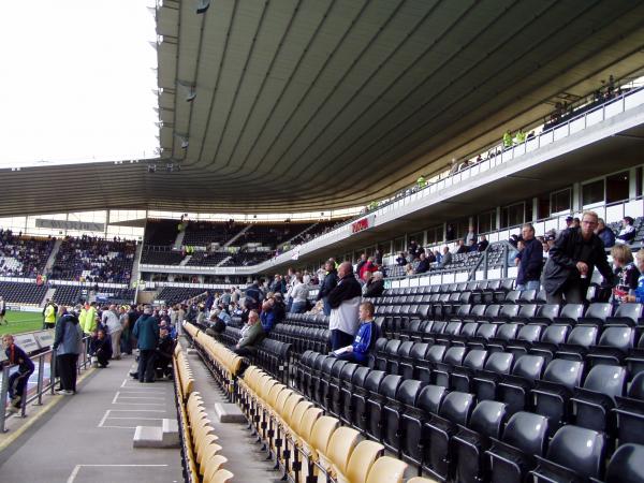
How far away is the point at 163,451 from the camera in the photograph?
27.7 ft

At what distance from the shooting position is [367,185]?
4569cm

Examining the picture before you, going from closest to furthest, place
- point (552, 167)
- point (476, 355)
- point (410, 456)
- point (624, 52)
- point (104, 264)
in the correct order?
point (410, 456) < point (476, 355) < point (552, 167) < point (624, 52) < point (104, 264)

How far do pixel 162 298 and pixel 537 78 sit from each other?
139ft

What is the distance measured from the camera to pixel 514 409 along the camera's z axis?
4.76m

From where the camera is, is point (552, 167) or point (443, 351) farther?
point (552, 167)

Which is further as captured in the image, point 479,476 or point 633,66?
point 633,66

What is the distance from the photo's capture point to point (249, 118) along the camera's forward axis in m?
31.9

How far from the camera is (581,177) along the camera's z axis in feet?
64.4

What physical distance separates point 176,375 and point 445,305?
4872mm

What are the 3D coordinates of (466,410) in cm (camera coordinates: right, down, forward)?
(97, 114, 451)

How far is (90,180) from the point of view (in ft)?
156

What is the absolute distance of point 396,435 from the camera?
5.16 metres

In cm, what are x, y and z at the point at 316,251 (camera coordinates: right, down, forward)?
(-39, 68, 4462)

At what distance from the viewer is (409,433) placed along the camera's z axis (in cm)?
492

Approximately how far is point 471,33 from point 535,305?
15.6 metres

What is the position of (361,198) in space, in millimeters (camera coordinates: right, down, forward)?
(3084, -3422, 52688)

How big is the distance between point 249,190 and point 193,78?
972 inches

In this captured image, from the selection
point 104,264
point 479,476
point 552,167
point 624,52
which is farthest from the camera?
point 104,264

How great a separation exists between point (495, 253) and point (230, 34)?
44.5 feet

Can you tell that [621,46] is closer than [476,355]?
No

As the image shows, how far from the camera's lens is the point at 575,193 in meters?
20.4

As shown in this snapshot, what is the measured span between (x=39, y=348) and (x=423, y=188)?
15946 mm
